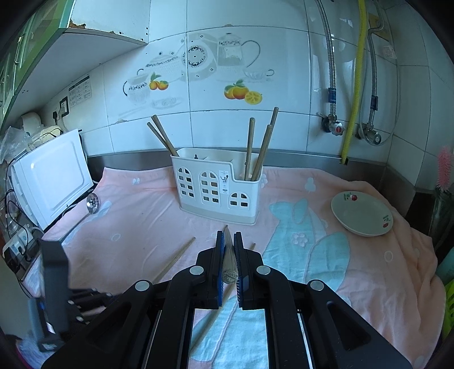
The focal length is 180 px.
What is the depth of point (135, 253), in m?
0.304
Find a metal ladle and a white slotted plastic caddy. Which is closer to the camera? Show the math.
Metal ladle: pixel (92, 199), depth ~ 41.7 cm
White slotted plastic caddy: pixel (212, 187), depth ~ 35.6 cm
Comparison: 35.6 < 41.7
Closer: white slotted plastic caddy
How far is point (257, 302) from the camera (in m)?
0.062
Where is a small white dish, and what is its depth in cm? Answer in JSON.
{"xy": [361, 213], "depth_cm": 36.0}
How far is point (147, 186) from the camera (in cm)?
50.9
